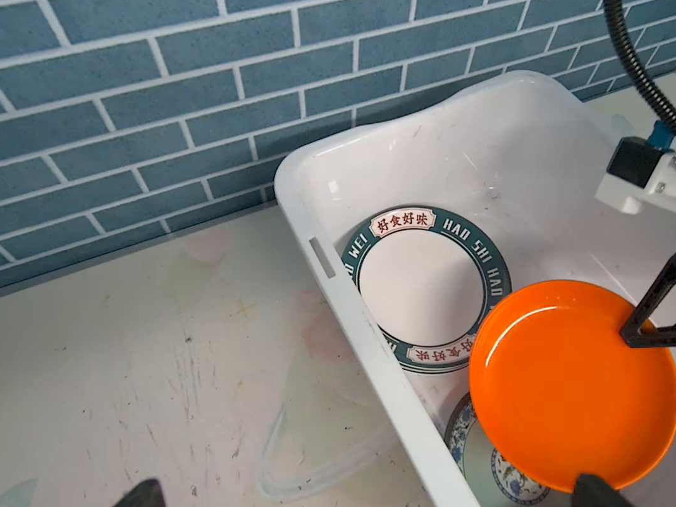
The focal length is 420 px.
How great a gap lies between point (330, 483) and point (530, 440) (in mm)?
174

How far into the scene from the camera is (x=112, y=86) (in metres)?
0.384

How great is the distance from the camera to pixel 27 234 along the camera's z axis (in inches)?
18.57

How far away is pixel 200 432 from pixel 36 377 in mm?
175

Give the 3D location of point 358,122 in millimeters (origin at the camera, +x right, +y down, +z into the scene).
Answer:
(26, -151, 525)

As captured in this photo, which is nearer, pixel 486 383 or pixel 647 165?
pixel 647 165

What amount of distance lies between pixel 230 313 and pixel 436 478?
0.938 feet

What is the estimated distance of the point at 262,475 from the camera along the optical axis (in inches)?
15.11

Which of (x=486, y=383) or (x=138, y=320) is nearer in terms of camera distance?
(x=486, y=383)

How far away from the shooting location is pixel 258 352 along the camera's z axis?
17.47 inches

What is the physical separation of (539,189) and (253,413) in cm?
38.3

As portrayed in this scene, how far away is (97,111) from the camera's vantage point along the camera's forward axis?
15.61 inches

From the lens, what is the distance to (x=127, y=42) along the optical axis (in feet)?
1.182

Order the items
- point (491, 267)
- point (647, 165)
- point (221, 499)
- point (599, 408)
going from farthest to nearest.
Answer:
point (491, 267), point (221, 499), point (599, 408), point (647, 165)

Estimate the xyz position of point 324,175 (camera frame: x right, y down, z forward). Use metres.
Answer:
(-0.012, -0.067, 0.400)

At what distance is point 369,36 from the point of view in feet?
1.437

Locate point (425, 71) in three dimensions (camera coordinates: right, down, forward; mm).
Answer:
(105, -203, 502)

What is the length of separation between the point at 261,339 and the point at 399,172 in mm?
217

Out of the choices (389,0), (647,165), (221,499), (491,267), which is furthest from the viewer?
(491,267)

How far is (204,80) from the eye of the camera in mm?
410

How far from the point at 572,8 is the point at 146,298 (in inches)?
23.79

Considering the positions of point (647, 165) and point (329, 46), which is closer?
point (647, 165)

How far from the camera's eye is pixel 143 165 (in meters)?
0.460
